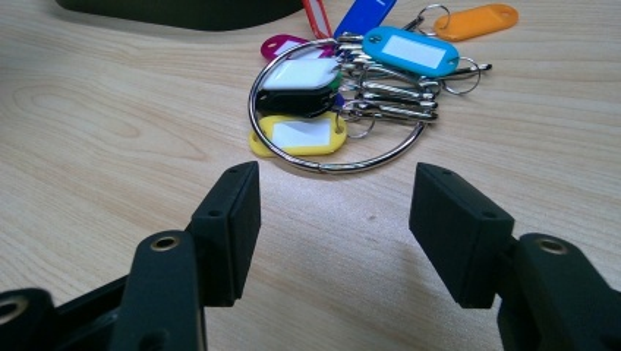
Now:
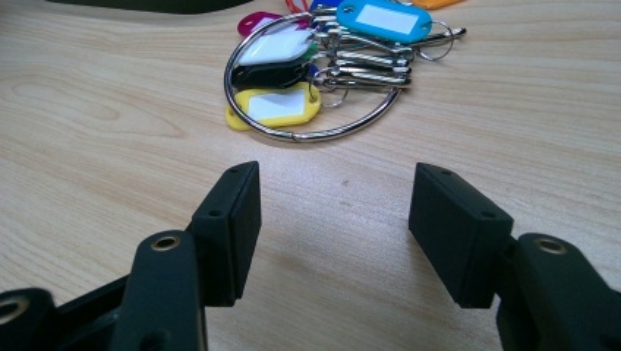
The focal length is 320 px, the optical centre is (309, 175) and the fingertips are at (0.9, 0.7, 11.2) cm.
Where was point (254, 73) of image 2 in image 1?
[277, 98]
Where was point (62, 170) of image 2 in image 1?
[81, 188]
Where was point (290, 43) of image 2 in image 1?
[316, 71]
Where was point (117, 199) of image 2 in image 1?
[139, 222]
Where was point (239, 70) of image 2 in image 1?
[262, 94]
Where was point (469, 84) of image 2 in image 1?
[495, 121]
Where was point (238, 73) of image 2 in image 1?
[261, 97]
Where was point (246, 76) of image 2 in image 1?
[270, 100]
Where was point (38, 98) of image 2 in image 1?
[58, 110]
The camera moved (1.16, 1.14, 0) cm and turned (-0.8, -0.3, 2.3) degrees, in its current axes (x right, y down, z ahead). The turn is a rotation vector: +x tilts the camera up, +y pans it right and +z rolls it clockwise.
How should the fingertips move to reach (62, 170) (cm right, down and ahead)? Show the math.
Match in image 1: (81, 188)
Lens distortion: small
With the camera's turn undone = (81, 188) rotated by (0.8, 0.3, -2.3) degrees = (84, 193)
Shift in y = 193 - 170 = 23 px
Pixels from centre = 193 - 175 = 18 px
Depth = (focal length * move down - pixels from centre * move ahead) / shift = (320 * 1.14 - 18 * 0) / 23 = (364.8 - 0) / 23 = 364.8 / 23 = 15.9 cm
Right of the camera: about -12.5 cm
Down from the camera: about -0.2 cm
Offset = (right, down, depth) - fingertips = (-12.5, -0.2, 15.9) - (0.9, 0.7, 11.2) = (-13.4, -0.9, 4.7) cm
Between the fingers? no
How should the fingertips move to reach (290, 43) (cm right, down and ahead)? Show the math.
Match in image 1: (316, 71)
Lens distortion: small
With the camera's turn undone = (316, 71) rotated by (0.8, 0.3, -2.3) degrees = (313, 66)
Shift in x = 313 - 290 = 23 px
Pixels from centre = 313 - 309 = 4 px
Depth = (focal length * move right - pixels from centre * move ahead) / shift = (320 * 1.16 - 4 * 0) / 23 = (371.2 - 0) / 23 = 371.2 / 23 = 16.1 cm
Right of the camera = (x - centre x) * depth / focal length = (290 - 309) * 16.1 / 320 = -1.0 cm
Down from the camera = (y - centre y) * depth / focal length = (43 - 175) * 16.1 / 320 = -6.6 cm
Offset = (right, down, depth) - fingertips = (-1.0, -6.6, 16.1) - (0.9, 0.7, 11.2) = (-1.9, -7.3, 4.9) cm
Between the fingers? no
